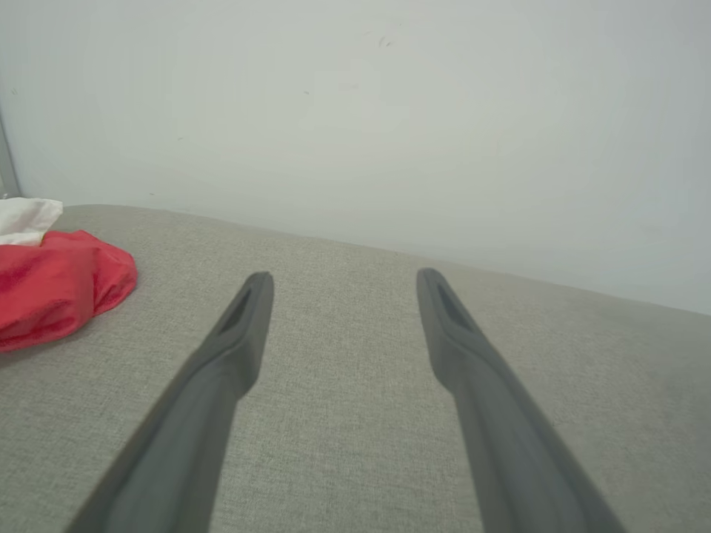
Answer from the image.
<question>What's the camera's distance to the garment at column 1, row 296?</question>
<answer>241 mm.</answer>
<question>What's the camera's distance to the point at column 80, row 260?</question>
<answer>289 mm.</answer>
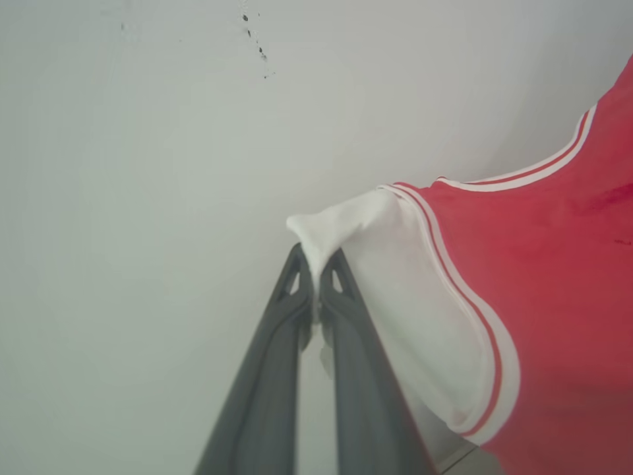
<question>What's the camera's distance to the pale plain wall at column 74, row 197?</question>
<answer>272 mm.</answer>
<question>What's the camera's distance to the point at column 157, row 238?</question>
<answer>307 mm.</answer>
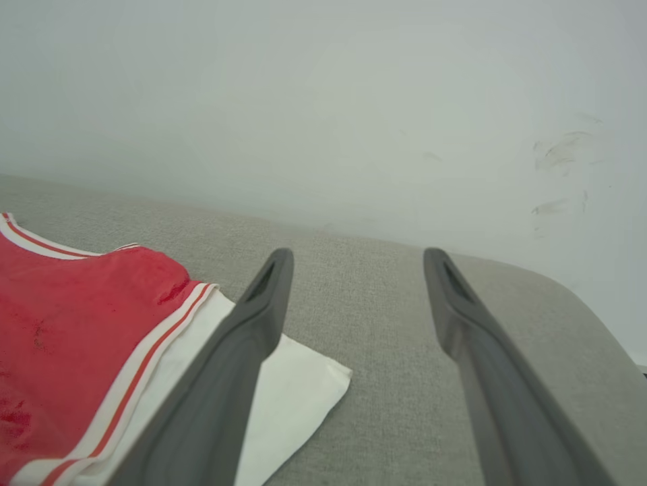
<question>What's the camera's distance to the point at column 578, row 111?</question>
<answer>431 mm.</answer>
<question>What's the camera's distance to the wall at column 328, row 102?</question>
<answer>484 mm.</answer>
